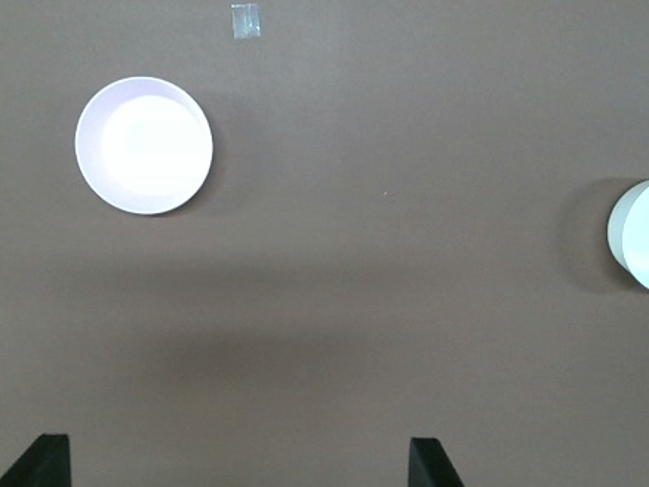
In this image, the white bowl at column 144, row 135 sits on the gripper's left.
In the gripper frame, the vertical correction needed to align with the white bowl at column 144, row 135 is 119 mm up.
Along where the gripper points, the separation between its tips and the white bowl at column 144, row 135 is 389 mm.
